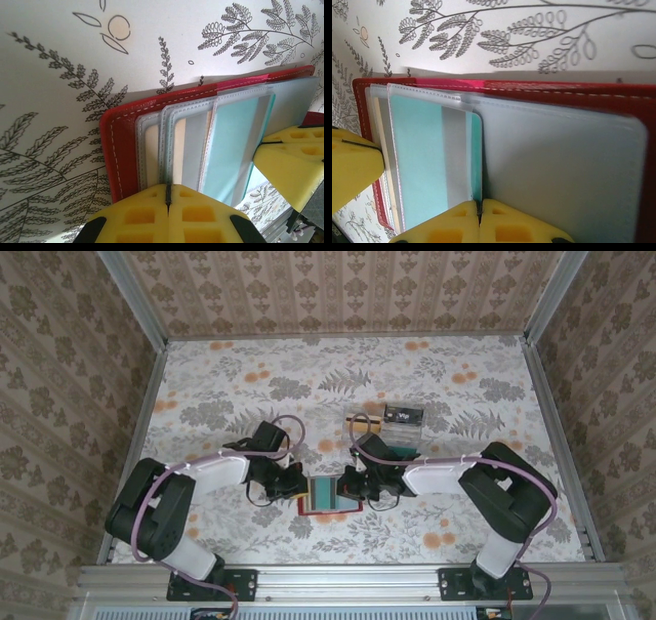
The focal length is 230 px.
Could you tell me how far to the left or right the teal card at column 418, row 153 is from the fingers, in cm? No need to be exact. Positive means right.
-3
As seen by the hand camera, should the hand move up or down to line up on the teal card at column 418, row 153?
up
